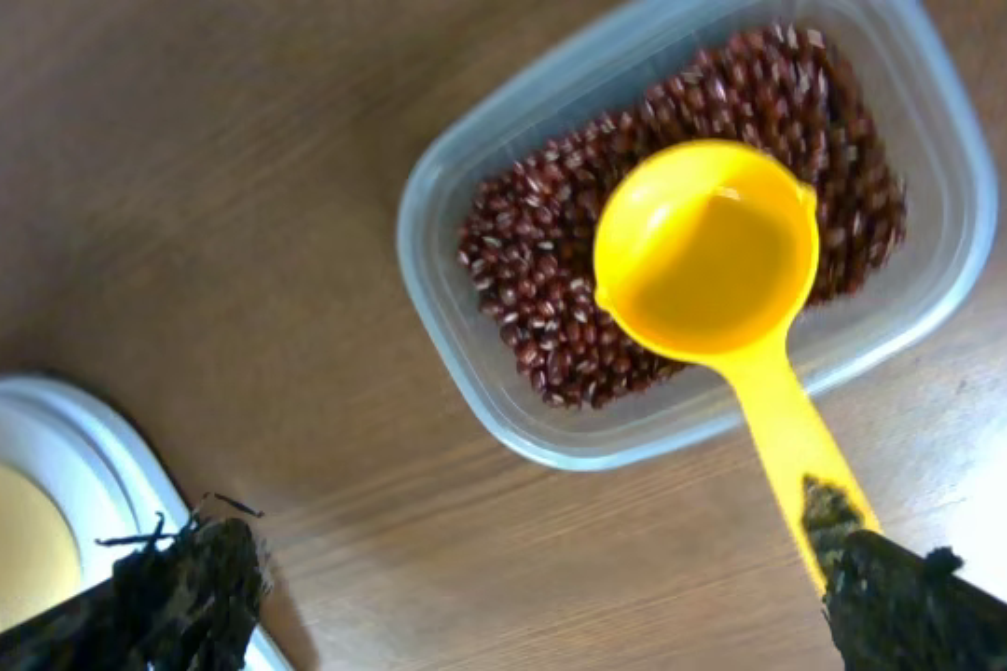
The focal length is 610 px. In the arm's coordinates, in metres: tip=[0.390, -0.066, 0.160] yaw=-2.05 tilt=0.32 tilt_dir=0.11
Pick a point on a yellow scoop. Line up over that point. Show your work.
Yellow scoop: at (709, 232)
Going straight down, the gripper lands at: (618, 378)
Gap right in the picture ≈ 0.028 m
Gap up in the picture ≈ 0.051 m
Picture right, in the arm's axes = (cos(yaw), sin(yaw)) = (cos(-2.05), sin(-2.05)) = (-0.461, -0.887)
Picture up, in the arm's axes = (-sin(yaw), cos(yaw)) = (0.887, -0.461)
Move = gap right * picture right + gap up * picture up = 0.028 * (-0.461, -0.887) + 0.051 * (0.887, -0.461) = (0.032, -0.048) m
New position = tip + move = (0.390, -0.066) + (0.032, -0.048) = (0.422, -0.114) m
Distance to move = sqrt(0.032^2 + (-0.048)^2) = 0.058 m
Lined up already (within 0.02 m)? 0.058 >= 0.02, so no
